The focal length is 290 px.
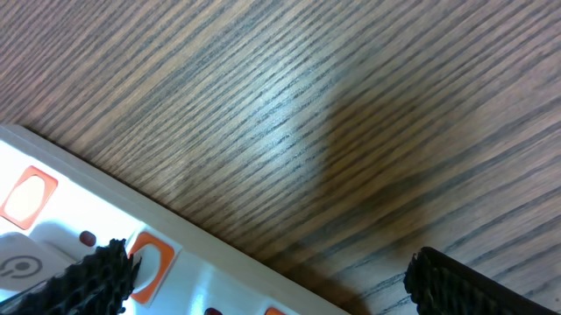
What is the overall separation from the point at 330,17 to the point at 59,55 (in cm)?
12.3

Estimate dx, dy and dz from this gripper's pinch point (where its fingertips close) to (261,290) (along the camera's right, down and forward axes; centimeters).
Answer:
(-0.6, 1.4, 0.9)

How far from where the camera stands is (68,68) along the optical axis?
0.130 m

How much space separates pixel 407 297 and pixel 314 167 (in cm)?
6.4

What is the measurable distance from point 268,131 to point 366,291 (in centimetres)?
7.6

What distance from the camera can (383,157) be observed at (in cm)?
10.8

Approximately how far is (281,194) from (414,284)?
57 mm

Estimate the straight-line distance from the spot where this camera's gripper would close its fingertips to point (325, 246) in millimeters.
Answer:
29

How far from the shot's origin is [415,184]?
0.350 feet

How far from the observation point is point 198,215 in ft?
0.412

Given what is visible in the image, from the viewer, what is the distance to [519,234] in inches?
4.02

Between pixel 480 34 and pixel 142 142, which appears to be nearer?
pixel 480 34

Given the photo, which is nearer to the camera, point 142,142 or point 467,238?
point 467,238

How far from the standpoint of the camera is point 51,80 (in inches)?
5.23

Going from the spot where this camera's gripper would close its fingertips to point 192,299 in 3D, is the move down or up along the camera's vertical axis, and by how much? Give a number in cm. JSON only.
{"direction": "down", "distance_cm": 1.7}

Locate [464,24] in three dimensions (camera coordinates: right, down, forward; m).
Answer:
(0.065, -0.046, 0.098)

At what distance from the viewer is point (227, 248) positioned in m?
0.119

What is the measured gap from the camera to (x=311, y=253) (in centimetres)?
11.7

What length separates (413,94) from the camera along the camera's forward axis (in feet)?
0.340

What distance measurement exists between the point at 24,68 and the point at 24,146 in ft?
0.144

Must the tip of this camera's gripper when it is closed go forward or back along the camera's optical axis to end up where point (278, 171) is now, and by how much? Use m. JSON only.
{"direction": "forward", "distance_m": 0.022}

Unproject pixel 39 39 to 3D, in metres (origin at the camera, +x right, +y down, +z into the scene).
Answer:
(-0.111, -0.054, 0.131)

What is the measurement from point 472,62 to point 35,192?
17.1cm

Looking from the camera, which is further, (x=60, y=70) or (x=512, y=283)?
(x=60, y=70)

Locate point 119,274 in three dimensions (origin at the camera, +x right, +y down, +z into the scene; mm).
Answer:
(-48, 36, 85)
